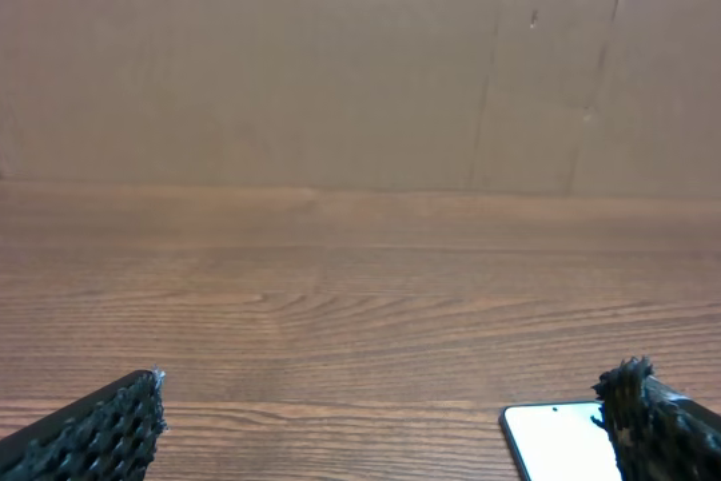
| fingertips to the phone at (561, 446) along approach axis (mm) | 117 |
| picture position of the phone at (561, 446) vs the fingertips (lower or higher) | lower |
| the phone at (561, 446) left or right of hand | right |
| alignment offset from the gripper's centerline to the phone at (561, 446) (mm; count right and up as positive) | 121, -164 |
